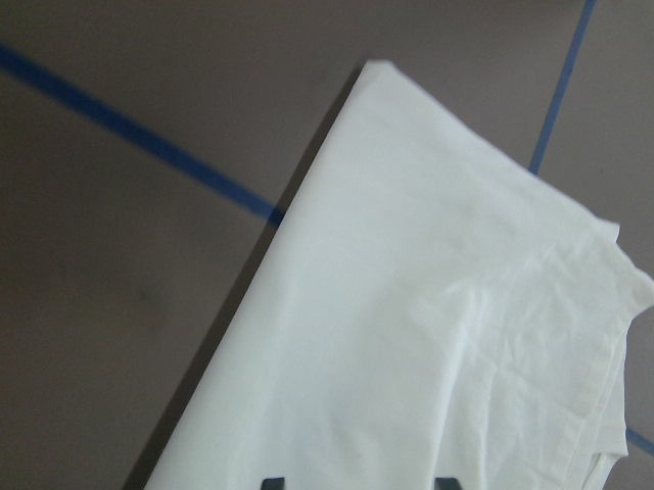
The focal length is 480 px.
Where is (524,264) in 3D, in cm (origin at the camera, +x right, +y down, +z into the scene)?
(12.7, 1.1, 30.7)

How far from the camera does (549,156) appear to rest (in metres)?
0.330

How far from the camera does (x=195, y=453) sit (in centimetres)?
20.7

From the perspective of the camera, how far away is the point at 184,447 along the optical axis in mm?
206

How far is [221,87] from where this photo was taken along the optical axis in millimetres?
221

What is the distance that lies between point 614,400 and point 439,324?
186 mm

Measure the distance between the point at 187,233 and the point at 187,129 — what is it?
4.7 cm

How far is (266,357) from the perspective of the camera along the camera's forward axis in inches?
8.81

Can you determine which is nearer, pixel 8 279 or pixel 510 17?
pixel 8 279

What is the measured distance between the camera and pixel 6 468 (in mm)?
177

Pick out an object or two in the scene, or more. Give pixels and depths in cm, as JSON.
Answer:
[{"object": "cloth", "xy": [429, 307], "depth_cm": 26.9}]

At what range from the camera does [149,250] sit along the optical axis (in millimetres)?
204

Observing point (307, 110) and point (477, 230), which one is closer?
point (307, 110)

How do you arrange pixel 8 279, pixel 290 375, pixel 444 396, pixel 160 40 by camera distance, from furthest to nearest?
1. pixel 444 396
2. pixel 290 375
3. pixel 160 40
4. pixel 8 279

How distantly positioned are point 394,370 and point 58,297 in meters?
0.164

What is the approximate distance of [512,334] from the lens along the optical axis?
11.94 inches

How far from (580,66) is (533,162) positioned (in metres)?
0.096

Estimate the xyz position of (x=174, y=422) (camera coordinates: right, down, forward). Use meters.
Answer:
(-0.066, 0.076, 0.206)
